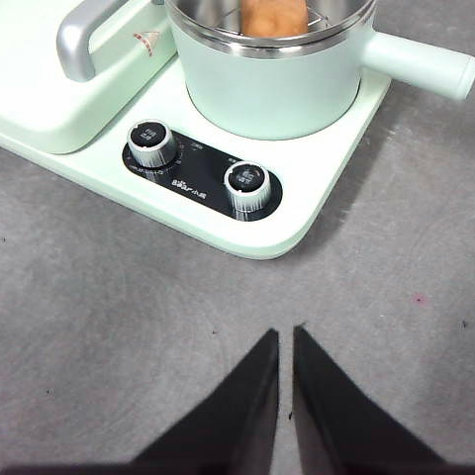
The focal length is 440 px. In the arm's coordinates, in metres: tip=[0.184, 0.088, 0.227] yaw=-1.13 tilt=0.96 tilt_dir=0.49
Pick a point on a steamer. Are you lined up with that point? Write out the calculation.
Steamer: at (276, 89)
Where the gripper would land if lowered vertically: (300, 457)
Offset right in the picture ≈ -0.013 m
Offset up in the picture ≈ 0.218 m
Picture right, in the arm's axes = (cos(yaw), sin(yaw)) = (cos(-1.13), sin(-1.13)) = (0.427, -0.904)
Picture up, in the arm's axes = (-sin(yaw), cos(yaw)) = (0.904, 0.427)
Move = offset right × picture right + offset up × picture up = -0.013 × (0.427, -0.904) + 0.218 × (0.904, 0.427) = (0.192, 0.105) m
Target = tip + move = (0.184, 0.088) + (0.192, 0.105) = (0.376, 0.193) m
Length of the move = √(0.192² + 0.105²) = 0.219 m
Lined up (within 0.02 m)? 0.219 ≥ 0.02, so no
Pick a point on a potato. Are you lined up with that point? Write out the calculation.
Potato: at (274, 15)
Where the gripper would land if lowered vertically: (300, 457)
Offset right in the picture ≈ -0.014 m
Offset up in the picture ≈ 0.264 m
Picture right, in the arm's axes = (cos(yaw), sin(yaw)) = (cos(-1.13), sin(-1.13)) = (0.427, -0.904)
Picture up, in the arm's axes = (-sin(yaw), cos(yaw)) = (0.904, 0.427)
Move = offset right × picture right + offset up × picture up = -0.014 × (0.427, -0.904) + 0.264 × (0.904, 0.427) = (0.233, 0.125) m
Target = tip + move = (0.184, 0.088) + (0.233, 0.125) = (0.417, 0.213) m
Length of the move = √(0.233² + 0.125²) = 0.264 m
Lined up (within 0.02 m)? 0.264 ≥ 0.02, so no
